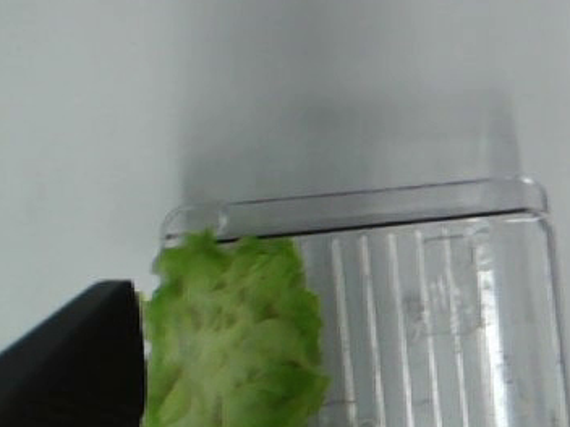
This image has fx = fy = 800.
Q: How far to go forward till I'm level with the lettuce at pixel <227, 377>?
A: 5.2 inches.
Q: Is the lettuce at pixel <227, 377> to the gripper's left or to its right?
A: Left, no doubt.
